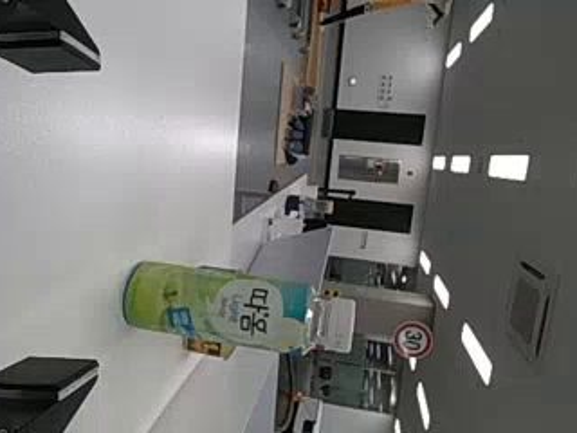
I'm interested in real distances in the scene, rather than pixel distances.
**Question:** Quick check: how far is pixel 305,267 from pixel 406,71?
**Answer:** about 9164 millimetres

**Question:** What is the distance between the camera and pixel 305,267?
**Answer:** about 1008 millimetres

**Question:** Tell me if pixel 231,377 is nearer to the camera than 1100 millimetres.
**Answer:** yes

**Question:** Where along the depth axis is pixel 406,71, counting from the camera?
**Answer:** about 9027 millimetres

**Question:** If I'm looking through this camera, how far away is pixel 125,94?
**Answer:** about 288 millimetres

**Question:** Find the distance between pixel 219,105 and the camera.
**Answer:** about 480 millimetres

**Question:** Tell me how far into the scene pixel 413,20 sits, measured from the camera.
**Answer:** about 8888 millimetres

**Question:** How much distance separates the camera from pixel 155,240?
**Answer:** about 359 millimetres

